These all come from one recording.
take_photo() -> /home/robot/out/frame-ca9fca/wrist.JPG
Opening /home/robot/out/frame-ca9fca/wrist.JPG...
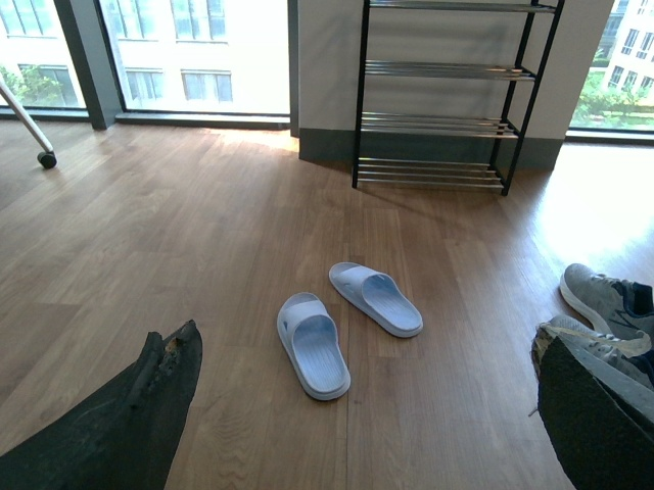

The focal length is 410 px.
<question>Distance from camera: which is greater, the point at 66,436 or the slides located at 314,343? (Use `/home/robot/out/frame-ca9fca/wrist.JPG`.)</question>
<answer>The slides located at 314,343</answer>
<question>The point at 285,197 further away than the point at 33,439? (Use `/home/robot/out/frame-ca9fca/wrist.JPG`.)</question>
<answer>Yes</answer>
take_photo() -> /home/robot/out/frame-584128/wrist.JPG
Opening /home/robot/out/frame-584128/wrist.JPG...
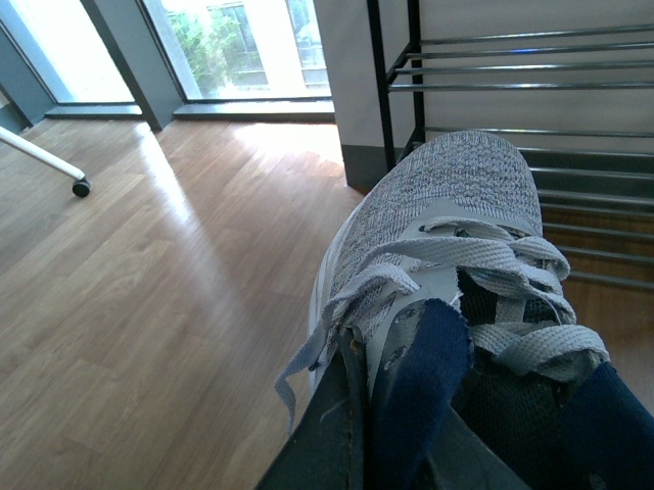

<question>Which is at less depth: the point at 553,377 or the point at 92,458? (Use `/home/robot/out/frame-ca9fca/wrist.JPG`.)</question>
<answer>The point at 92,458</answer>
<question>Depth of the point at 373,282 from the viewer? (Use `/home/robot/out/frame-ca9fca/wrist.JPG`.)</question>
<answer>Approximately 83.1 centimeters</answer>
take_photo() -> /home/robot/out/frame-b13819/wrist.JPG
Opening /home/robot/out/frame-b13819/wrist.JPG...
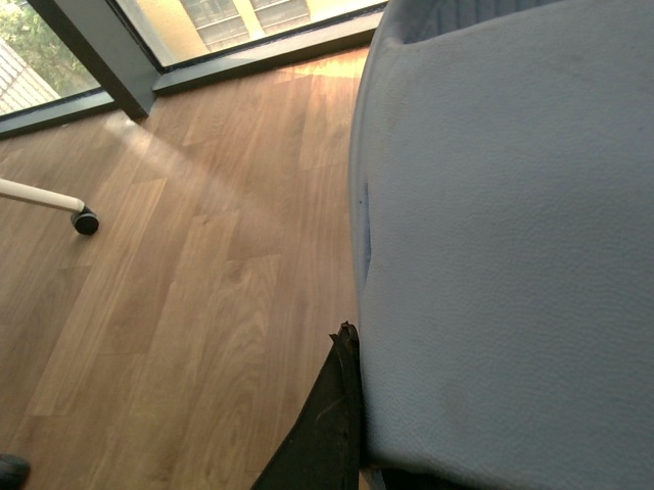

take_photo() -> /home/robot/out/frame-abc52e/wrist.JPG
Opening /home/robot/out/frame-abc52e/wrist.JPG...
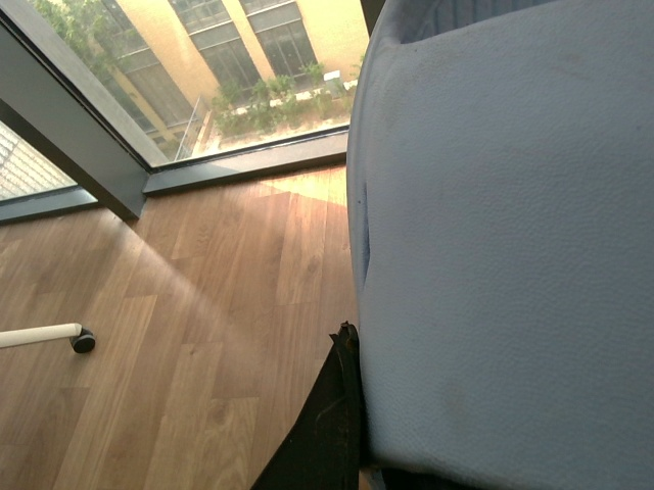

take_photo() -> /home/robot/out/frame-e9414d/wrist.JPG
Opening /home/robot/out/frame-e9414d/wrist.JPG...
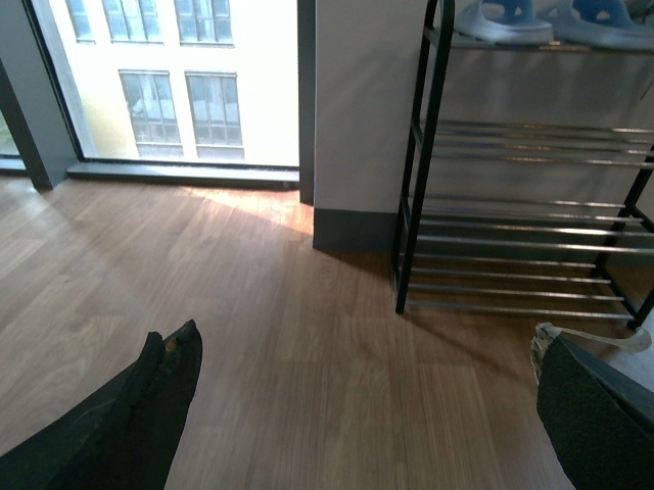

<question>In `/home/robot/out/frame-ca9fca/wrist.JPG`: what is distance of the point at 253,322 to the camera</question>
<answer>Approximately 80.6 centimeters</answer>
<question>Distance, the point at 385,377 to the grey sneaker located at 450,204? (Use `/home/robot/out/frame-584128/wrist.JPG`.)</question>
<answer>Approximately 7.2 centimeters</answer>
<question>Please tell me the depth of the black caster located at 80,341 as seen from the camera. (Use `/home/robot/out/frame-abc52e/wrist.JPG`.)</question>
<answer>Approximately 89.5 centimeters</answer>
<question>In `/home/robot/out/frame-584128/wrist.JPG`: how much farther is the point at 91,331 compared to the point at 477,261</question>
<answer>Approximately 79.6 centimeters</answer>
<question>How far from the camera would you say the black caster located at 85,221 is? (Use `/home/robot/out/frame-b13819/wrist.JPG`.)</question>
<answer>Approximately 91.0 centimeters</answer>
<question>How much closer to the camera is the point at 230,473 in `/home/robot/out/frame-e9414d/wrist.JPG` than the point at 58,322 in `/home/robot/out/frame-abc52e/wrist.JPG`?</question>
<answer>42.7 centimeters</answer>
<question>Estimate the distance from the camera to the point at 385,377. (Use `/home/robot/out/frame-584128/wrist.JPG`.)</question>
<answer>Approximately 7.5 centimeters</answer>
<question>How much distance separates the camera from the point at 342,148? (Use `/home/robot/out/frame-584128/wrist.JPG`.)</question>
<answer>Approximately 82.8 centimeters</answer>
